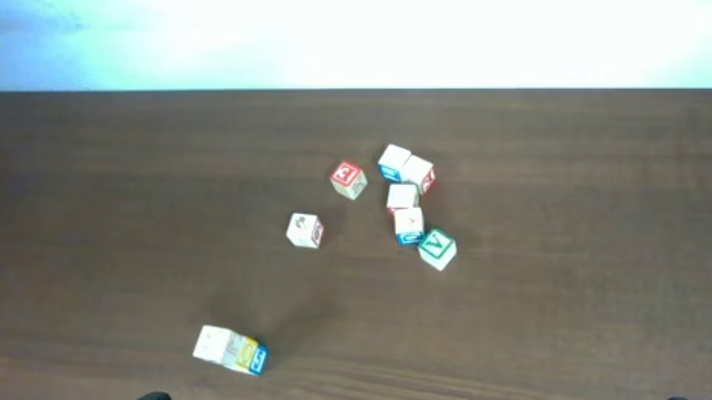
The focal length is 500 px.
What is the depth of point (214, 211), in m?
0.65
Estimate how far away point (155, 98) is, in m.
0.76
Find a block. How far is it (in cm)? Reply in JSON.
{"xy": [226, 348], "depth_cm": 46.9}
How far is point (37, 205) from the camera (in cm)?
69.5
